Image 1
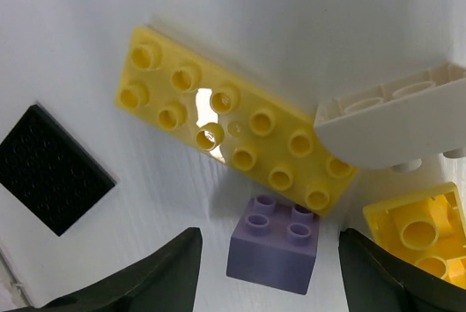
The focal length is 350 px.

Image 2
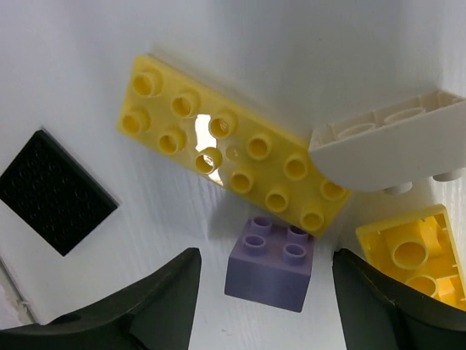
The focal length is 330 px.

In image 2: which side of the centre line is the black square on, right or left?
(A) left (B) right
(A) left
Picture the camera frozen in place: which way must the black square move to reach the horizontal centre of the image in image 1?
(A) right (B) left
(A) right
